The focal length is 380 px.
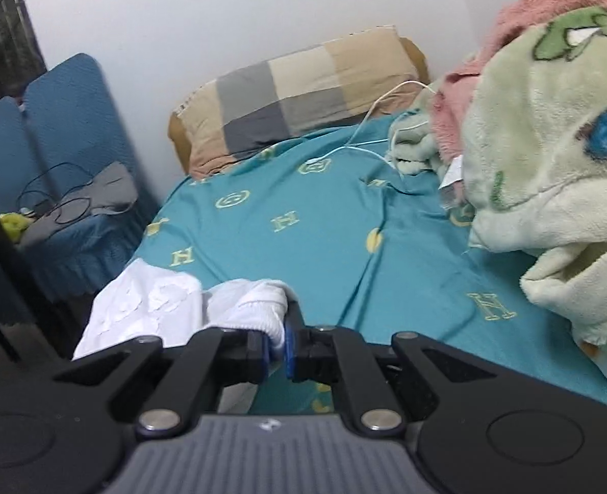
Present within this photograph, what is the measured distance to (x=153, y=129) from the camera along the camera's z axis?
125.8cm

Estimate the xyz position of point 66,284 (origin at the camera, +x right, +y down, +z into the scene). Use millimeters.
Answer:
(-763, 133, 1055)

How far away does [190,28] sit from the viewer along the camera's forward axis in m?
1.088

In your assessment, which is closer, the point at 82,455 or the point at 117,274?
the point at 82,455

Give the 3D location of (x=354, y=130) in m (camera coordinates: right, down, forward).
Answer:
(0.128, -0.282, 0.891)

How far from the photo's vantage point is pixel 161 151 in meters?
1.300

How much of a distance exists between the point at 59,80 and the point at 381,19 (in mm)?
1185

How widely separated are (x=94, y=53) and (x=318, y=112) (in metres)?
0.886

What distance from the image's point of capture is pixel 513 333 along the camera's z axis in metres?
0.335

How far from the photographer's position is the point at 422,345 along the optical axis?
90 mm

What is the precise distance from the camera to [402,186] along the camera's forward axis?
65.1cm

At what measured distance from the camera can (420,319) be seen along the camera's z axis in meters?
0.371

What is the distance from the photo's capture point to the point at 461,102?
49.4cm

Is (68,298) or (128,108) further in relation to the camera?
(128,108)

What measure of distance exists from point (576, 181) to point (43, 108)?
5.141 ft

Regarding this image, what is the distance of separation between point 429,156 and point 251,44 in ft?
2.633

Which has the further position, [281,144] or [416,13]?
[416,13]

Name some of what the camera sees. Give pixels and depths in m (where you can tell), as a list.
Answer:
- white cable (348, 145)
- checked pillow (295, 88): 0.979 m
- white garment (250, 306)
